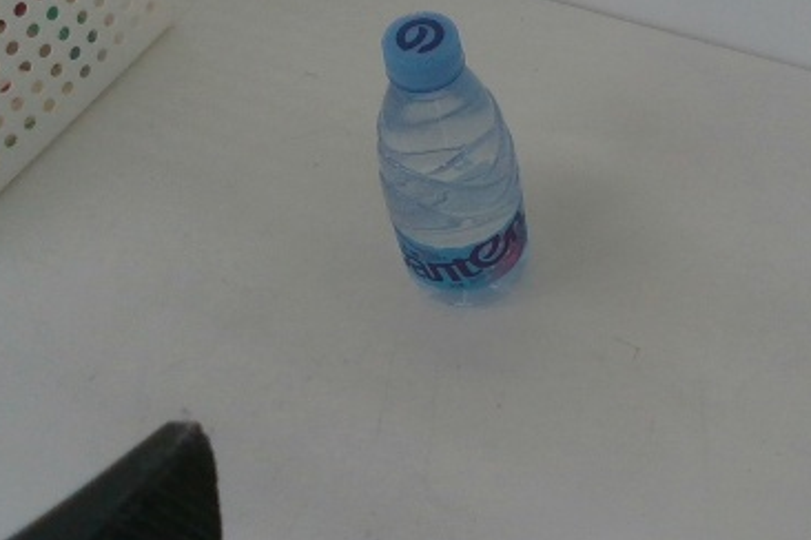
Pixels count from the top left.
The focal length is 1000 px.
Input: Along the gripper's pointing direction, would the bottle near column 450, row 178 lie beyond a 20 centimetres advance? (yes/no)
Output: yes
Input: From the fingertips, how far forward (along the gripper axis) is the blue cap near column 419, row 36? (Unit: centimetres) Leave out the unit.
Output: 29.9
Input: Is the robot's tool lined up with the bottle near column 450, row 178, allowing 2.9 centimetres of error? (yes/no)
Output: no
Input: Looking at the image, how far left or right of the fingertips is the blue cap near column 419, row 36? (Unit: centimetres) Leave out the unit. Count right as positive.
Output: -2.7
